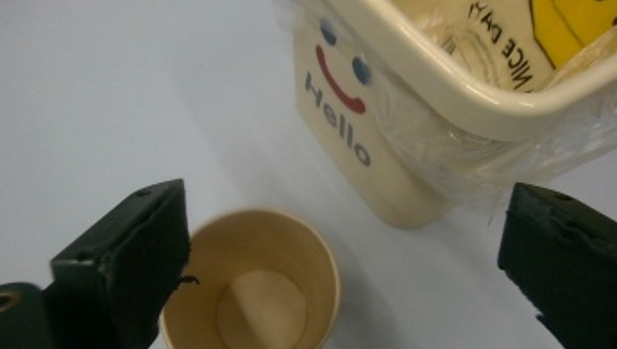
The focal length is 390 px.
Q1. Which of the two, the surface at 59,129 or the cup seen at 253,312, is further from the camera?
A1. The surface at 59,129

Q2. Camera-wise, the surface at 303,324 or the tub seen at 410,104, which is closer?
A2. The tub seen at 410,104

Q3. how far away is the surface at 226,58 from the camera in this shot
Report lengths in cm.
A3. 31.5 cm

Q4. Depth reading at the surface at 306,113, in cm?
A4. 27.7 cm

Q5. Tell me how far into the scene the surface at 435,204 sits, measured from the camera. Report lengths in cm.
A5. 21.6 cm

Q6. The cup seen at 253,312 and the surface at 435,204: distance, in cm?
A6. 12.3 cm

Q7. Can you tell me which is farther away, the surface at 50,108 or the surface at 421,185?
A7. The surface at 50,108

Q8. Q: distance between the surface at 59,129 and the tub seen at 410,104, in cm?
A8. 25.4 cm

